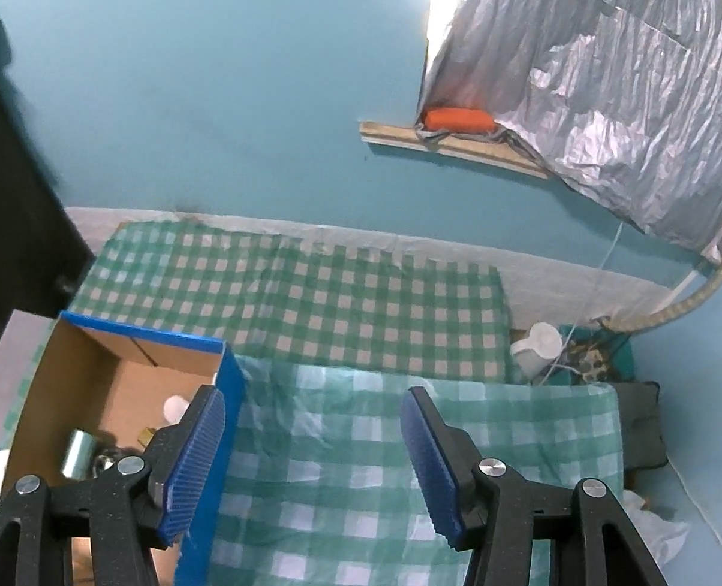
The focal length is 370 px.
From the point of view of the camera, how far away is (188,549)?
0.23 metres

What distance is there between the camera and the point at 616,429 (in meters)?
0.40

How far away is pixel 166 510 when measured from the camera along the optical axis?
0.06 meters

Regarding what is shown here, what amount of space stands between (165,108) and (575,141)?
2.899 ft

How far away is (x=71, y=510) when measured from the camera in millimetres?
53

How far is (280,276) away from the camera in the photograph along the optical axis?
888 mm

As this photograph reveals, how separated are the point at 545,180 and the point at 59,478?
39.79 inches

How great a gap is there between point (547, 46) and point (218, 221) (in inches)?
36.35

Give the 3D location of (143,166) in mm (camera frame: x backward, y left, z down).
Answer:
(-805, 558, -340)

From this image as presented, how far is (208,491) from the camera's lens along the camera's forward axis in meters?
0.29

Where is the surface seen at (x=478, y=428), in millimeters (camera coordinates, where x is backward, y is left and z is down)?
(-410, -145, 161)

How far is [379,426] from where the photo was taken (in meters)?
0.41

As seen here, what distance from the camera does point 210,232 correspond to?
95.9 cm

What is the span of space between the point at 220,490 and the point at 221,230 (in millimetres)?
777

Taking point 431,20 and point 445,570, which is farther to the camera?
point 431,20

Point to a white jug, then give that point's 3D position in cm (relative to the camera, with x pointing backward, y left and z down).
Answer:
(539, 349), at (-98.6, -52.6, 15.8)

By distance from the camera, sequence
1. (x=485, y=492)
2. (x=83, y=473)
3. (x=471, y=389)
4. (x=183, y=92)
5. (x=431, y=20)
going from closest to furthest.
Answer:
(x=485, y=492), (x=83, y=473), (x=471, y=389), (x=431, y=20), (x=183, y=92)

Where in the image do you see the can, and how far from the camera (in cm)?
[80,453], 30.1 cm

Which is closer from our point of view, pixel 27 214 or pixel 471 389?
pixel 471 389
